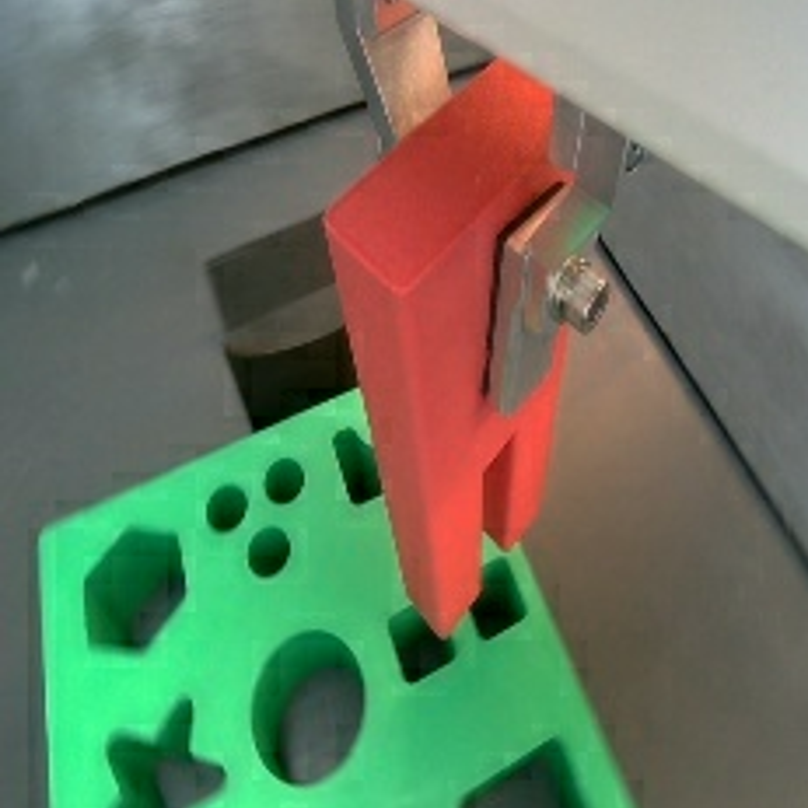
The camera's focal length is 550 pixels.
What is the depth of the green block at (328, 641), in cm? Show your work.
Physical span: about 24.4 cm
Endpoints: (47, 641), (557, 641)
Span in the image = 557 - 47 = 510 px
Distance = focal length * physical span / span in the image = 550 * 24.4 / 510 = 26.3 cm
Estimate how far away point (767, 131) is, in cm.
6.0
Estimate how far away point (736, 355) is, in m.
0.36
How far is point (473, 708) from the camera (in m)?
0.25
